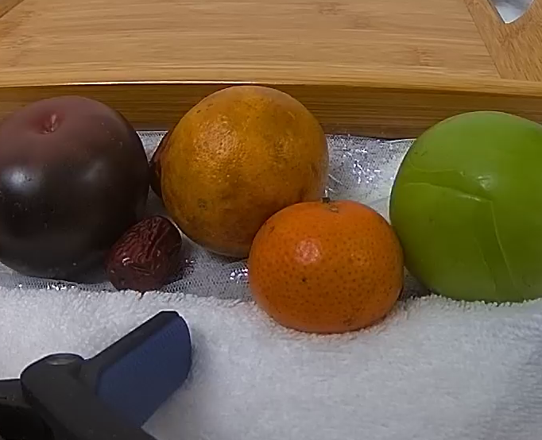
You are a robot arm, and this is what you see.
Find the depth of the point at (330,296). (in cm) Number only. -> 14.8
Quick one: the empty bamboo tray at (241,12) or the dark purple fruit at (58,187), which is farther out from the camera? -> empty bamboo tray
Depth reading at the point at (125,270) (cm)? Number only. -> 17.7
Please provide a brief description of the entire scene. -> Several round fruits in dark purple, orange and green, along with a small wrinkled reddish-brown one, are arranged in a row on a white cloth and clear plastic. A light-coloured wooden object with a raised edge lies behind them. Part of a black and blue gripper is visible at the lower left.
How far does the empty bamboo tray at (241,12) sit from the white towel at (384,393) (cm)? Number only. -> 24.8
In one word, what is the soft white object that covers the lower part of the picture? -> Towel
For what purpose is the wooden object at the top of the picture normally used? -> It is normally used for carrying or serving items such as food and drinks.
